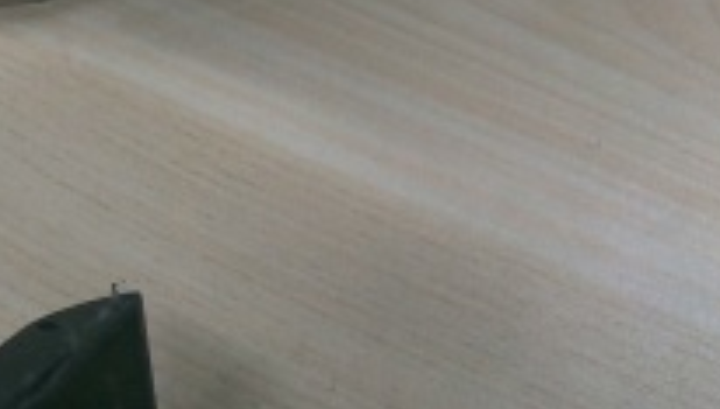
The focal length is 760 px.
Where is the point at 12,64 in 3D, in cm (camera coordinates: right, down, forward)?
(-5.8, -2.3, 13.8)

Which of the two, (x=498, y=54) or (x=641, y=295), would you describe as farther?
(x=498, y=54)

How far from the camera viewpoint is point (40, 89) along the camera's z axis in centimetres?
13.5

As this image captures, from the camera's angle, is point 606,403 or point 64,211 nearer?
point 606,403

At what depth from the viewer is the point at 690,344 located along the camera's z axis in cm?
9.9

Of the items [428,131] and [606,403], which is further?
[428,131]

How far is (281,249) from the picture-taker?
11.3 cm

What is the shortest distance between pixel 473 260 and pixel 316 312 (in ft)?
0.078

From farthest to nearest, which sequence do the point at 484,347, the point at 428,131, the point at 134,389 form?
1. the point at 428,131
2. the point at 484,347
3. the point at 134,389

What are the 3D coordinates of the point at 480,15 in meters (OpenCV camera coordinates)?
(0.022, -0.033, 0.135)

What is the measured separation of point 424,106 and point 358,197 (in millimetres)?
20

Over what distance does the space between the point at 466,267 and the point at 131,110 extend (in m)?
0.062

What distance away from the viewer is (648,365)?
9.8cm

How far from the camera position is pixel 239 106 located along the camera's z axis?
0.422 feet

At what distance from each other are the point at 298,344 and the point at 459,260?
2.6cm

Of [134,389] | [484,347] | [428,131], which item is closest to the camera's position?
[134,389]

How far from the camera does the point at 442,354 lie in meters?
0.102

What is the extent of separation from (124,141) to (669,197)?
0.282 feet

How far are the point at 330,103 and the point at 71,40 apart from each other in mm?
48

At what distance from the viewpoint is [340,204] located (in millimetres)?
117

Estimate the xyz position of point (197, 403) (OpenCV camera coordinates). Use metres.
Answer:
(-0.021, 0.027, 0.102)

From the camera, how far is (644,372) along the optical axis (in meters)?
0.097

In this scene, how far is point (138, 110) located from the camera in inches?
5.13
